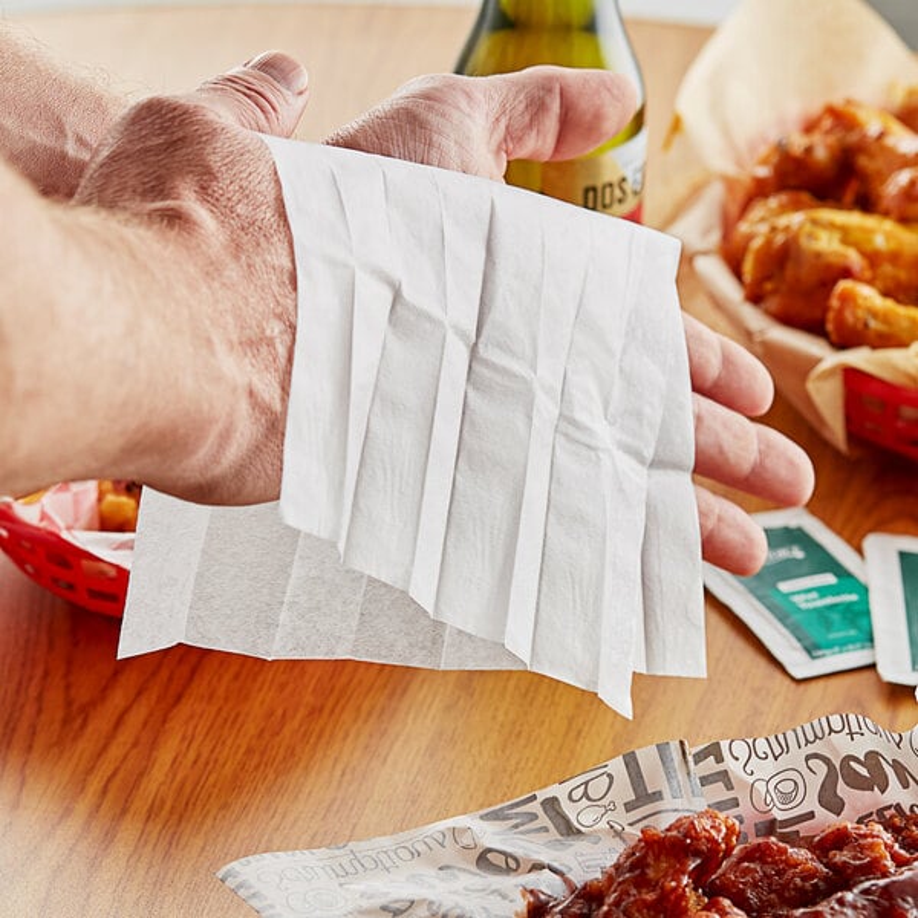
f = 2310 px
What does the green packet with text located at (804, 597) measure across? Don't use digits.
sixty-three millimetres
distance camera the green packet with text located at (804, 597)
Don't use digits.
eight hundred five millimetres
